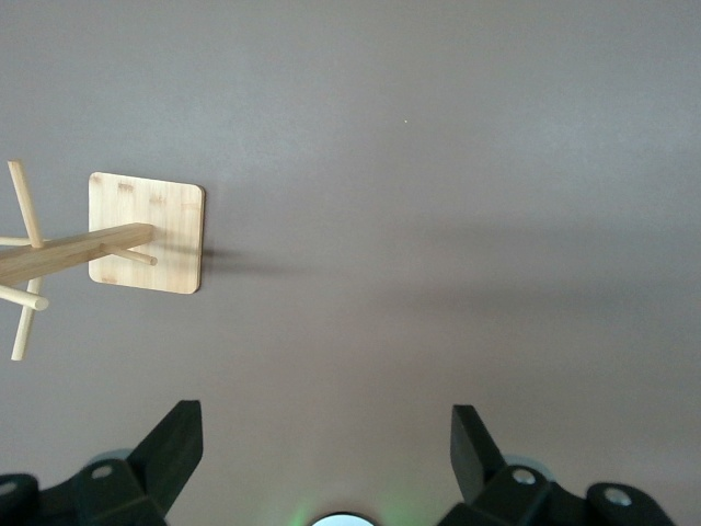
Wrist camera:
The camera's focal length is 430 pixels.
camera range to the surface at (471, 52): 564 mm.
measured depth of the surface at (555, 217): 607 mm.
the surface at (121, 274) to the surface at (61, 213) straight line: 123 mm.
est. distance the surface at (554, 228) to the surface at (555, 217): 16 mm.
